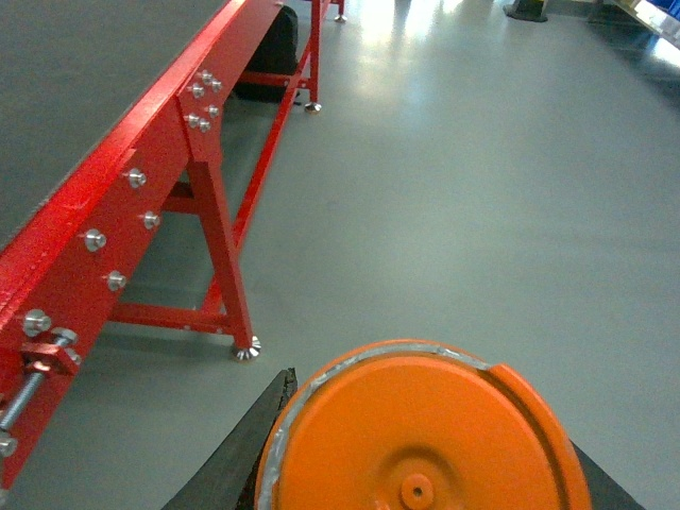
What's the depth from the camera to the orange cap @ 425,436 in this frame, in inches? The camera is 2.4 inches from the orange cap @ 425,436.
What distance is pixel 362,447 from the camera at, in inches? Maybe 2.4 inches.
